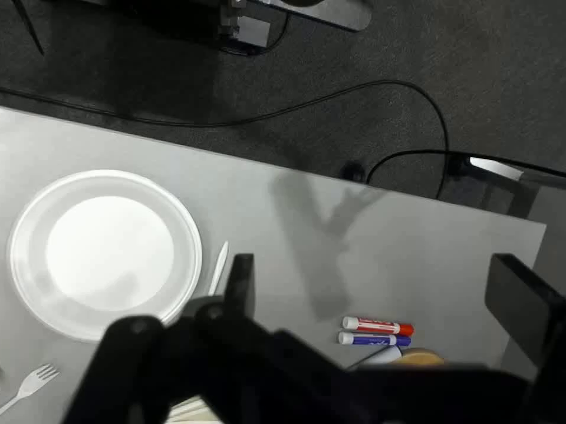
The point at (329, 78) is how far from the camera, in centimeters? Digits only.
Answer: 135.0
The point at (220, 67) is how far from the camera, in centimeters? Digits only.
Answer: 126.1
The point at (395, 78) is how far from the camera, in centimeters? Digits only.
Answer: 140.5
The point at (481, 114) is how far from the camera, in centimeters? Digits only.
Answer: 151.3
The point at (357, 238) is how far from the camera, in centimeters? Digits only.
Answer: 63.8
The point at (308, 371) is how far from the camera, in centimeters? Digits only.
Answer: 8.7
